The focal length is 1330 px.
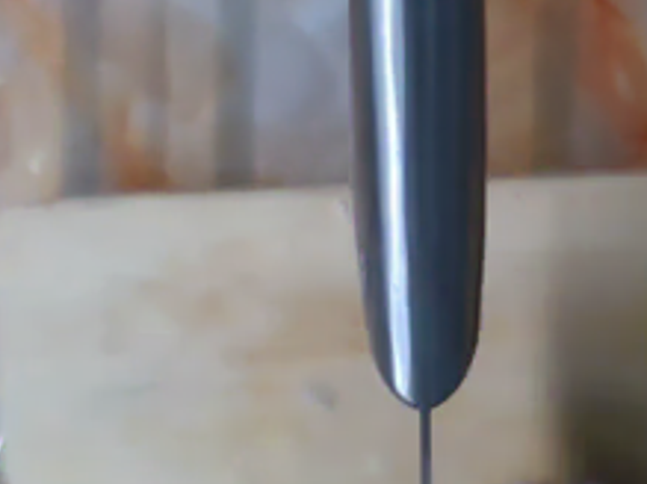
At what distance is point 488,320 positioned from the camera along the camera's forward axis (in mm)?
306

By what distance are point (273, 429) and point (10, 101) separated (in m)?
0.109

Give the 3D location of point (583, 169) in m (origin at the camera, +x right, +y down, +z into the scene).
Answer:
(0.063, -0.017, 0.317)

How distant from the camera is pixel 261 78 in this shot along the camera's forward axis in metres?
0.334

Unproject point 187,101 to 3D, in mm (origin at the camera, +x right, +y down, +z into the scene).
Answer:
(-34, -35, 338)

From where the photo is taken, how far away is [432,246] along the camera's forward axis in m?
0.160

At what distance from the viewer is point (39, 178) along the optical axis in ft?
1.145

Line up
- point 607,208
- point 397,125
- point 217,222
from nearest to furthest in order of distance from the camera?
point 397,125 < point 607,208 < point 217,222

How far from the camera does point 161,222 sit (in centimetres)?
32.2

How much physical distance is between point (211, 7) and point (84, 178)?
5.4 cm

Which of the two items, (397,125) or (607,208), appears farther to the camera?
(607,208)

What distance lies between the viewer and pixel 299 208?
0.314m

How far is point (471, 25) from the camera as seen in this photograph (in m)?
0.156

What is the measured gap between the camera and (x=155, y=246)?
0.322 meters

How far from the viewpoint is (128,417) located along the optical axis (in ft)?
1.073

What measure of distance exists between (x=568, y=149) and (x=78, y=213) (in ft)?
0.390

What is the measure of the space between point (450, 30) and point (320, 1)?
17.9cm

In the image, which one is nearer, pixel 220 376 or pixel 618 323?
pixel 618 323

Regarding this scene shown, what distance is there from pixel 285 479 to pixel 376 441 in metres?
0.024

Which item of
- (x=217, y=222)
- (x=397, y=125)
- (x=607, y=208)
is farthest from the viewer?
(x=217, y=222)

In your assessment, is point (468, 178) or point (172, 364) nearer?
point (468, 178)

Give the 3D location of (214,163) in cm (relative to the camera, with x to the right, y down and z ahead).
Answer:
(-2.7, -2.0, 33.8)

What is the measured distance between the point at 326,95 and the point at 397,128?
0.573 ft
